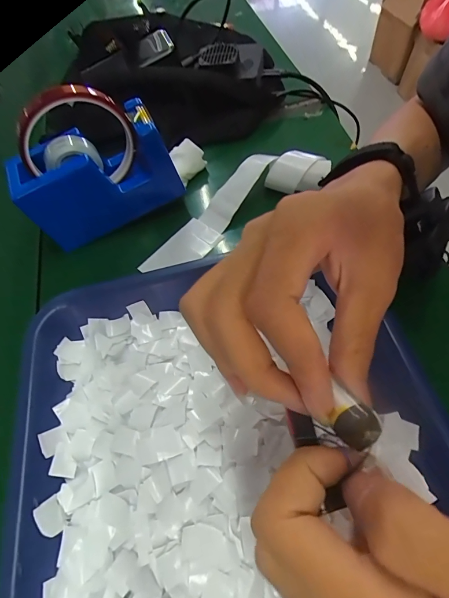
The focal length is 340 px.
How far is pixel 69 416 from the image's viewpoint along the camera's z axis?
0.753 feet

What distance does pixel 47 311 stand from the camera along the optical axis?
25.5cm

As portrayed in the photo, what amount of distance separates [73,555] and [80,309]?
0.510ft

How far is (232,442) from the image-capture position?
0.211 meters

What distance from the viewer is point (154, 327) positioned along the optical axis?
0.873ft

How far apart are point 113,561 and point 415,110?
40.1 centimetres

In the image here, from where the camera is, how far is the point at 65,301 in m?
0.258

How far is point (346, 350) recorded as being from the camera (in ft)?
0.474

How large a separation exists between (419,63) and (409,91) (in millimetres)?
159

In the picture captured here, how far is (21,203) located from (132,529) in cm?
24.6

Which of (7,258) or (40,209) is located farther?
(7,258)

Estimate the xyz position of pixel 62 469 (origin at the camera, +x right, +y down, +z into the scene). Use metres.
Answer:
(-0.101, 0.106, 0.211)

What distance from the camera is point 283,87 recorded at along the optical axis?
0.409 metres

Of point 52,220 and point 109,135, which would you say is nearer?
point 52,220

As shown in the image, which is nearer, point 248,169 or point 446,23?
point 248,169

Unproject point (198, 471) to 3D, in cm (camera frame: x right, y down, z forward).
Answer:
(-1.5, 10.1, 20.0)

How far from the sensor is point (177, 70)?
0.368 metres

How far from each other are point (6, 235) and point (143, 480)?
0.462 m

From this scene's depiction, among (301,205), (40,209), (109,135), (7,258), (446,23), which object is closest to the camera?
(301,205)

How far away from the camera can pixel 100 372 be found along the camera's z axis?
0.248 metres

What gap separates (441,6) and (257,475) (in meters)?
2.045

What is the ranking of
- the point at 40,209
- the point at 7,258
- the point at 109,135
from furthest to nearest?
the point at 7,258 → the point at 109,135 → the point at 40,209

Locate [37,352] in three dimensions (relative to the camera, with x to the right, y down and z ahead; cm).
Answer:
(-13.2, 3.8, 24.0)
